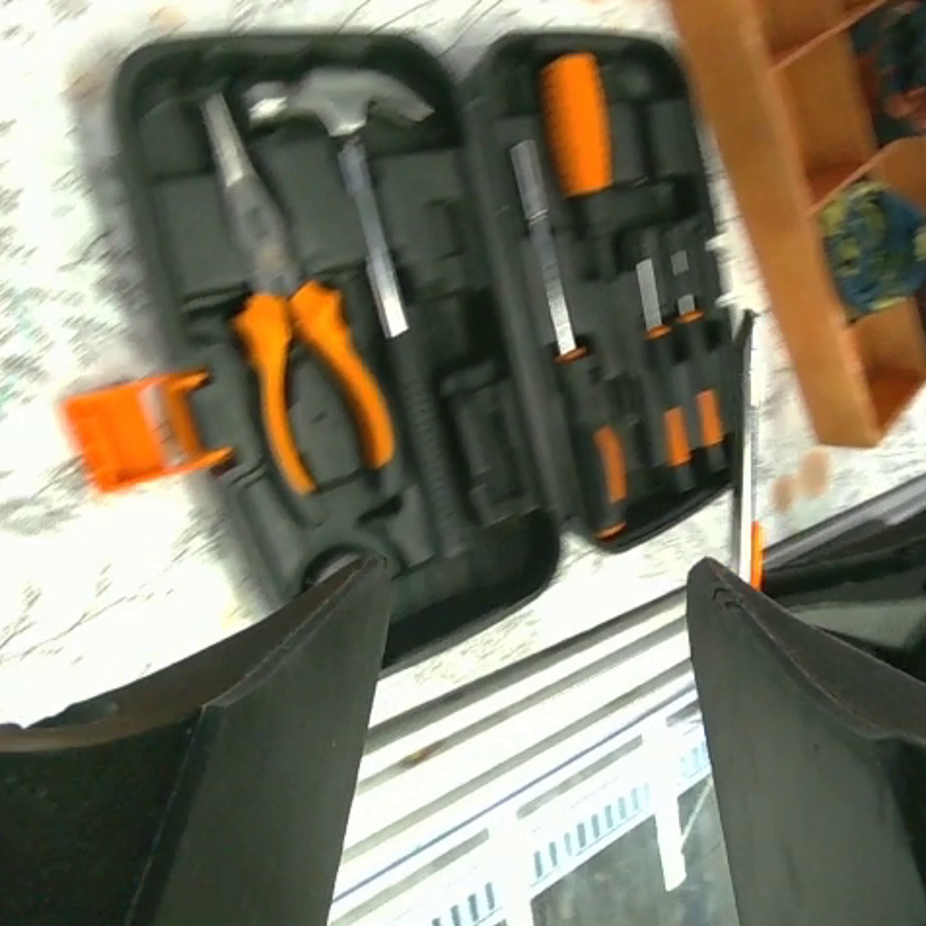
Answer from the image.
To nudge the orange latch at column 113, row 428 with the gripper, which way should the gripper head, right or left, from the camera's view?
Left.
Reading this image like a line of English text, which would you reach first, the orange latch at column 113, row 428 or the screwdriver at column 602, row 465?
The orange latch.
